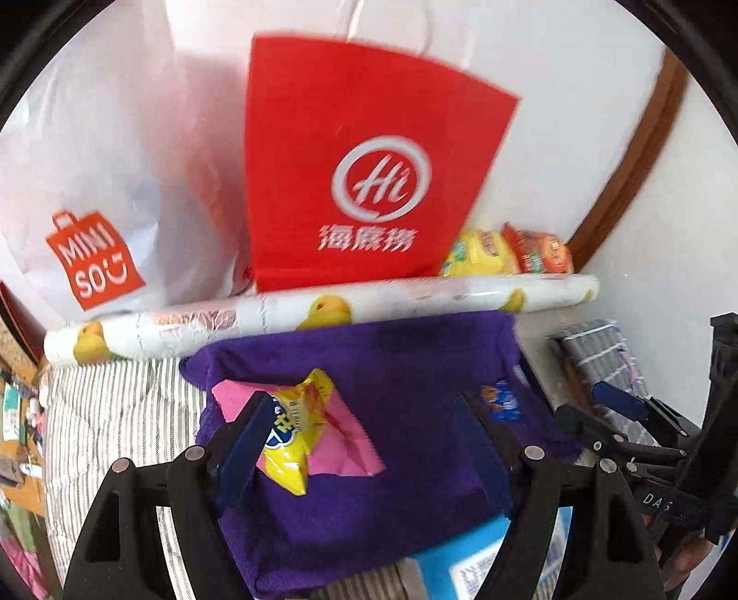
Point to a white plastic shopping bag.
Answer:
[96, 194]

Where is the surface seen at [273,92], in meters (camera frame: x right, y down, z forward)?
(-0.059, -0.150, 0.135)

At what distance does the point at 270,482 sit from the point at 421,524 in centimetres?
12.7

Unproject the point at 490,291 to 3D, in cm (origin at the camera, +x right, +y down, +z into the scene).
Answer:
(15.2, -3.5, 31.7)

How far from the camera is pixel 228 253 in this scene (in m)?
0.260

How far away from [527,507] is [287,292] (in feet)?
0.773

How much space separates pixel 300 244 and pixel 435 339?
172 millimetres

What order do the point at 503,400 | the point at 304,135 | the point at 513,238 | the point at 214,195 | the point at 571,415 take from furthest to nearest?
the point at 513,238
the point at 503,400
the point at 214,195
the point at 304,135
the point at 571,415

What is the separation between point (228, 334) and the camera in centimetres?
22.5

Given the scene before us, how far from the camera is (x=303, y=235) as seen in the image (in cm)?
24.9

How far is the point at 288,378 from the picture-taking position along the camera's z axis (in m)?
0.249

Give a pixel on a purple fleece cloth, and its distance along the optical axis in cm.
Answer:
(396, 364), 28.6 cm

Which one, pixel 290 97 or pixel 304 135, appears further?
pixel 304 135

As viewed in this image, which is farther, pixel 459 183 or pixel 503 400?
pixel 503 400

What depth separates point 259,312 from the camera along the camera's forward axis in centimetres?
23.2

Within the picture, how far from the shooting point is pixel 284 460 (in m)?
0.168

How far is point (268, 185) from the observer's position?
7.71 inches

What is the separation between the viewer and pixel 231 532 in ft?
0.438

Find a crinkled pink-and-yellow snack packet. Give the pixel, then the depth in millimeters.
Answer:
[309,438], 175 millimeters

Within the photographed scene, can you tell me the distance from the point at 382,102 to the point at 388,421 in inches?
10.46
